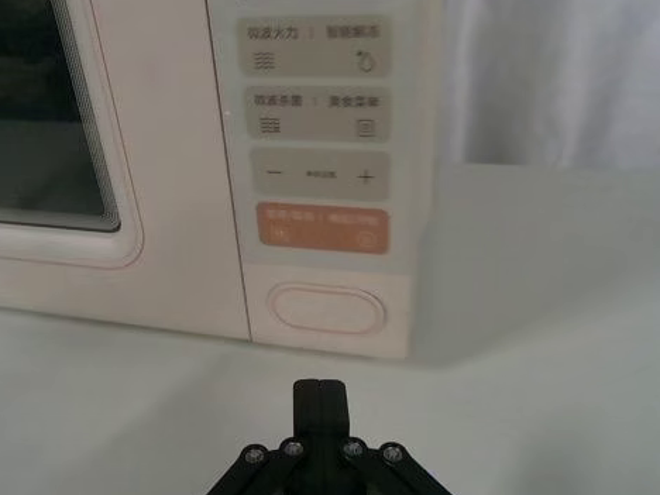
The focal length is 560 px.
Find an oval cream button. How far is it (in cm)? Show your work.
Location: (327, 306)
Opposite edges: (267, 303), (386, 315)
Span in pixels = √((386 - 267)² + (315 - 303)²) = 120 px
Real span ≈ 5.8 cm
Distance = focal length · real span / span in pixels = 560 · 5.8 / 120 = 27.1 cm
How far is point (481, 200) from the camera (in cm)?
42.7
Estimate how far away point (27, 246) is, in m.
0.295
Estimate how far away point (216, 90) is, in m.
0.222
